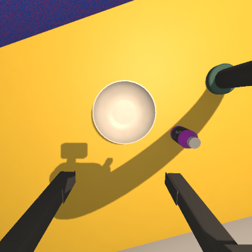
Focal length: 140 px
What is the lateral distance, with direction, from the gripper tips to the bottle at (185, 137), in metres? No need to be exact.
0.17 metres to the right.
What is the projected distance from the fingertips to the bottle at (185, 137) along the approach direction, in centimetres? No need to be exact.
About 25 centimetres.
